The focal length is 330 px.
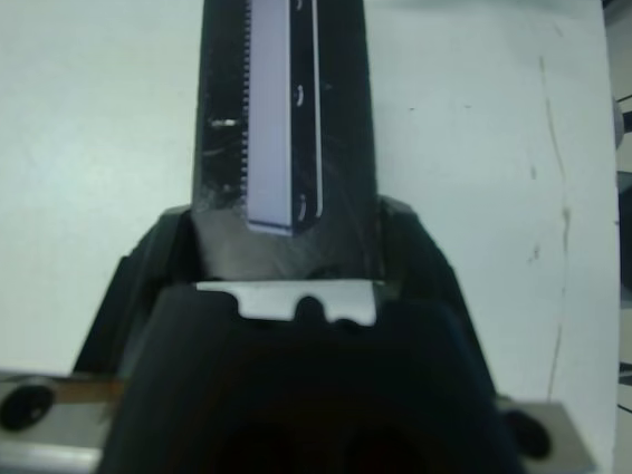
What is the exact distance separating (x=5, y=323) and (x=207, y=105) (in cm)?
16.0

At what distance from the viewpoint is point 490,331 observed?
0.682 feet

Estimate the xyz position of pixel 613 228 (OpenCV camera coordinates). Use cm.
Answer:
(19.6, -0.6, 23.1)

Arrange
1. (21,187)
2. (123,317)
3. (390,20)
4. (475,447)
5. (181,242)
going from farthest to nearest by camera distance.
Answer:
(390,20), (21,187), (181,242), (123,317), (475,447)

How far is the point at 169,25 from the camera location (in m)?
0.180

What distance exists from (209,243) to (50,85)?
0.156 meters

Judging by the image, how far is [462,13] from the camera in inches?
8.42

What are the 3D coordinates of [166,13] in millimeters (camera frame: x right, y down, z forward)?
(-85, -128, 180)

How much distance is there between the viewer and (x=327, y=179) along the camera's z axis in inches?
3.88

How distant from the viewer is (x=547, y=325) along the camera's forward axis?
21.7 cm

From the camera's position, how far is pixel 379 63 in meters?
0.201

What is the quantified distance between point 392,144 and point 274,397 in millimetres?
182

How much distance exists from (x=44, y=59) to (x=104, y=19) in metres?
0.040

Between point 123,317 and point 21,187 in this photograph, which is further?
point 21,187

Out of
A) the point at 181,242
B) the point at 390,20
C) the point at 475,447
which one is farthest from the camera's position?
the point at 390,20

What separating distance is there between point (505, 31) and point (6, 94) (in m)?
0.299

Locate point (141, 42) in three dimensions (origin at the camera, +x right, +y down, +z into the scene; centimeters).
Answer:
(-9.8, -11.0, 17.6)

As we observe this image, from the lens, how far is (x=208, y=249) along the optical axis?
3.76 inches

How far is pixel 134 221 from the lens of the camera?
0.553 feet

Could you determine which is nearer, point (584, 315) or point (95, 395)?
point (95, 395)

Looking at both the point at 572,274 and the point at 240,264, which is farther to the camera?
the point at 572,274

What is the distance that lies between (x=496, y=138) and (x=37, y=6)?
28.1 cm

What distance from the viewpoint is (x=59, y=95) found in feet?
0.541
